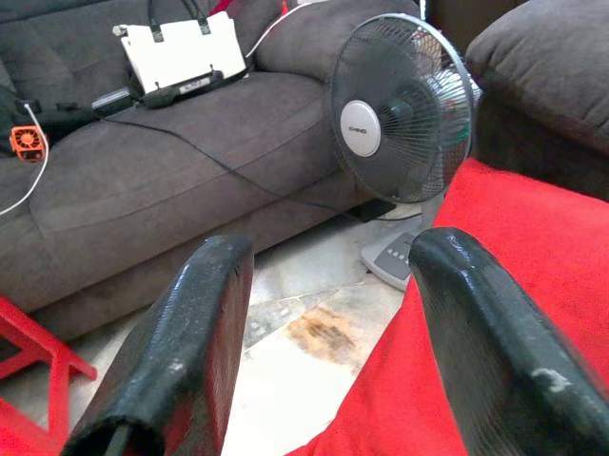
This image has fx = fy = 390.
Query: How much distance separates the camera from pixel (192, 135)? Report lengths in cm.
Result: Approximately 79.6 cm.
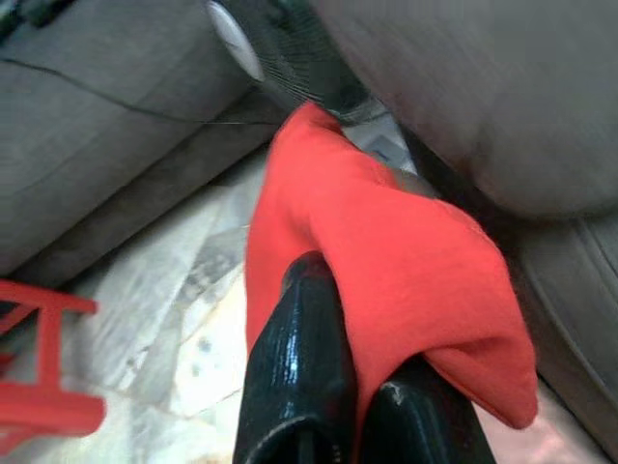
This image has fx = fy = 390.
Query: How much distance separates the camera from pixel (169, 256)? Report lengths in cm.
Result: Approximately 93.9 cm.
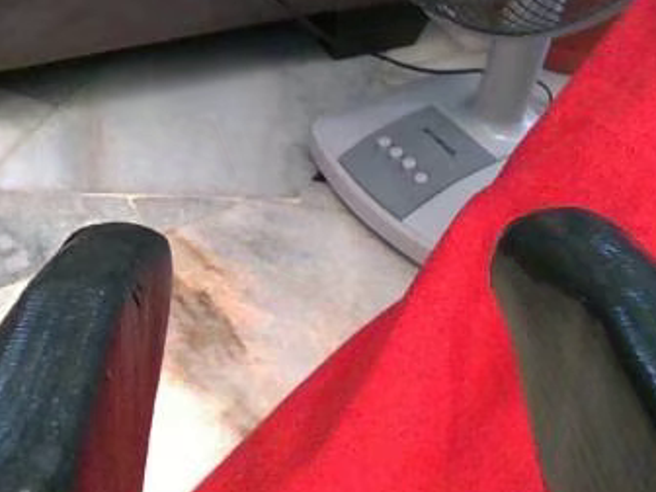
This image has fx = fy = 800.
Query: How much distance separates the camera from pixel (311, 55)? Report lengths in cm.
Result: Approximately 92.4 cm.
